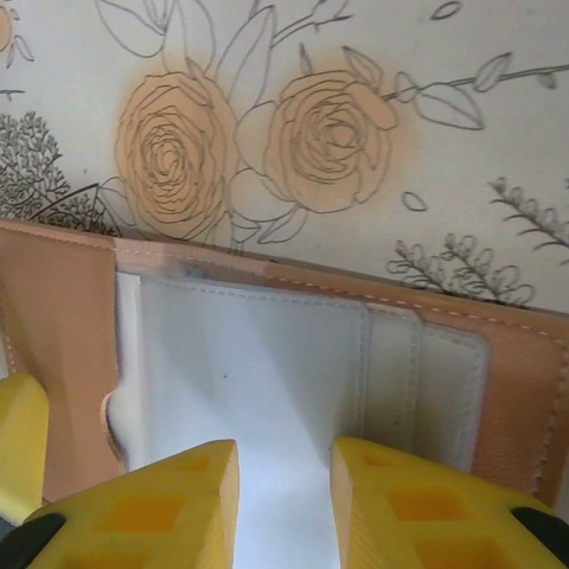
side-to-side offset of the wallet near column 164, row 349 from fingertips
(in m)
Left: 0.029 metres

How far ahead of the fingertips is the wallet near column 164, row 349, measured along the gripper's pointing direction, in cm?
Around 2.7 centimetres

